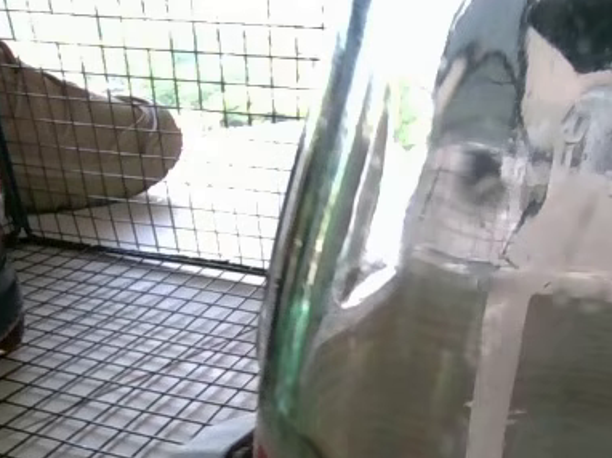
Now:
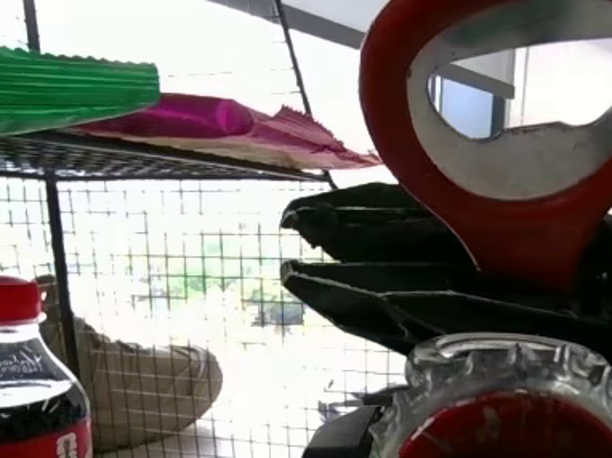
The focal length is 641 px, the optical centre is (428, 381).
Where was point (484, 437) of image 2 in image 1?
moved
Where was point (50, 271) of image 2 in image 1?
out of view
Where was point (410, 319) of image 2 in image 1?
out of view
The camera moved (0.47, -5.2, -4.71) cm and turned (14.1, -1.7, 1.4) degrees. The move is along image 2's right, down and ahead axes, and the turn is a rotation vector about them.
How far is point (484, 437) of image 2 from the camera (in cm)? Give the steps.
Match in image 1: it moved, so can't triangulate
Depth: about 6.7 cm
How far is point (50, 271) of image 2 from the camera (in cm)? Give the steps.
Match in image 1: out of view, so can't triangulate
Depth: about 39.1 cm
